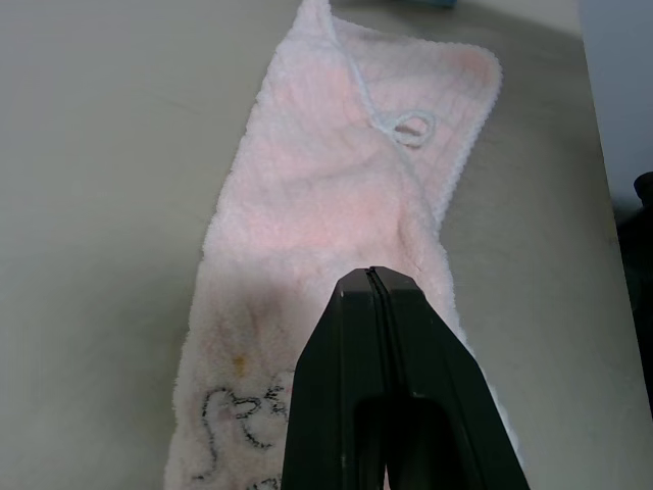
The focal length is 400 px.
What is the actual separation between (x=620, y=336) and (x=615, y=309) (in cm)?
1.7

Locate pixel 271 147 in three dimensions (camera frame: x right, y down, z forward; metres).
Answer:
(-0.026, -0.047, 0.186)

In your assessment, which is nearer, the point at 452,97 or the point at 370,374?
the point at 370,374

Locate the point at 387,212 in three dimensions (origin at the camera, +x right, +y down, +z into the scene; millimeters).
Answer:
(24, -14, 161)

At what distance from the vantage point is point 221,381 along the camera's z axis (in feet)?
0.428

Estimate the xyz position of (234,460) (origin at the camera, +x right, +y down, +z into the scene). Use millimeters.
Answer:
(-27, 62, 114)

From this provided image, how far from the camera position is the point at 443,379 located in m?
0.061

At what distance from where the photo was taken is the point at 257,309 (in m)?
0.146

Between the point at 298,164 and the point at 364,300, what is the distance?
119 mm

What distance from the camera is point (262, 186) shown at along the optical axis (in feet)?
0.570

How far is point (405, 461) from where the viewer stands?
0.211 feet

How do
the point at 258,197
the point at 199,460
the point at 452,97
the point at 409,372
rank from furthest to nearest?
the point at 452,97 → the point at 258,197 → the point at 199,460 → the point at 409,372

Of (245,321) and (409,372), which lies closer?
(409,372)

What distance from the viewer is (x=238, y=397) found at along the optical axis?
0.414 feet

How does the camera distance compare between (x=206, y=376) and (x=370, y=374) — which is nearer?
(x=370, y=374)

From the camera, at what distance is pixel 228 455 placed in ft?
0.377

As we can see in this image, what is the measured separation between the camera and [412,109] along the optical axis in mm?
220

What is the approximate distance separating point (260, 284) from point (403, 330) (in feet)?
0.298

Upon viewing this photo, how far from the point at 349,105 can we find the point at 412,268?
10.1cm

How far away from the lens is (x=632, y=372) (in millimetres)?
204

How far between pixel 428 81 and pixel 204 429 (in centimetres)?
21.8

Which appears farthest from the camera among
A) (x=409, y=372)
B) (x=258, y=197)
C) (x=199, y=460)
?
(x=258, y=197)

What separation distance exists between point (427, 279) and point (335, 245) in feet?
0.121
